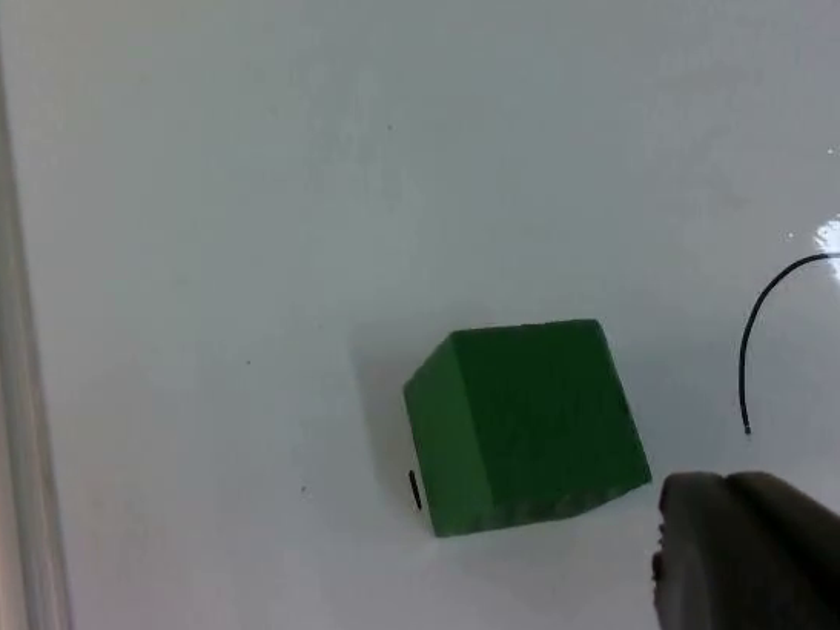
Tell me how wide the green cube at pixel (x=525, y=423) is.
0.070 metres or so.
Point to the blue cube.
I'd need a view that shows the blue cube, and this one doesn't.
